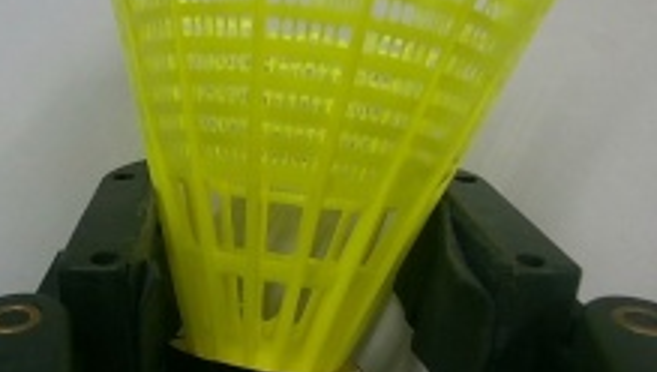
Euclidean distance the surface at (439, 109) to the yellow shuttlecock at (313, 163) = 16 millimeters
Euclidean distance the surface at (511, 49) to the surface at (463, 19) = 8 millimeters
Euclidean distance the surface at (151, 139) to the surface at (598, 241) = 79 millimeters
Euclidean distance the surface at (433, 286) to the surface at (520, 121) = 51 millimeters
